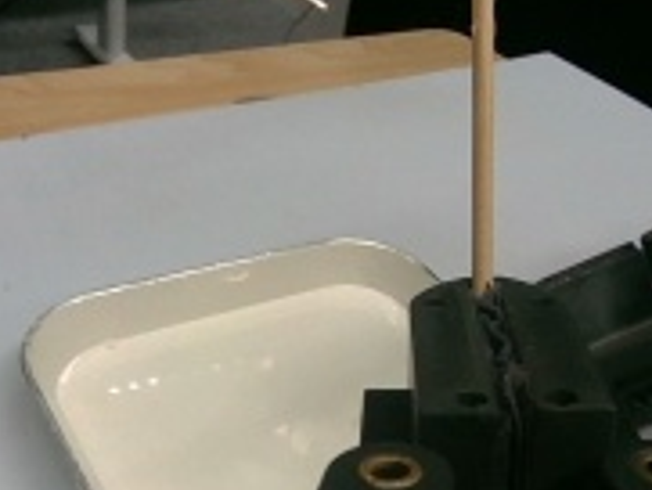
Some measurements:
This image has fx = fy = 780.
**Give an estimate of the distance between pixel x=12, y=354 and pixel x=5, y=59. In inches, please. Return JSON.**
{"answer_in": 64.6}

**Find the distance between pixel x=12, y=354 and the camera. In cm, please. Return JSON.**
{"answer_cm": 26.1}

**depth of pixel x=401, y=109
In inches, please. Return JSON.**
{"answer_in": 18.4}

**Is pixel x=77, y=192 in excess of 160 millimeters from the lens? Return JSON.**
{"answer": true}

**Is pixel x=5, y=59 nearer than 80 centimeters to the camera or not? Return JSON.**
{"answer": false}

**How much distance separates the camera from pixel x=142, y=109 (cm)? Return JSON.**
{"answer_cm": 45.2}

